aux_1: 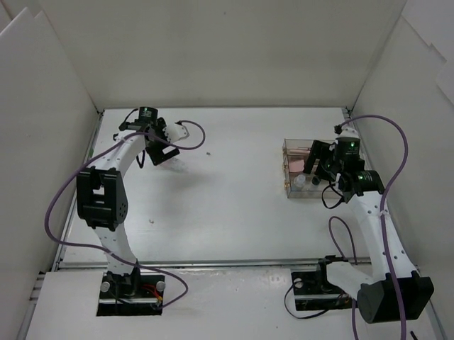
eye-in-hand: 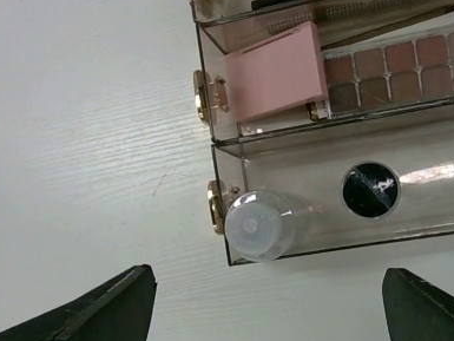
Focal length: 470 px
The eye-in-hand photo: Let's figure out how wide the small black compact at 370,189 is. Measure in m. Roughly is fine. 0.03
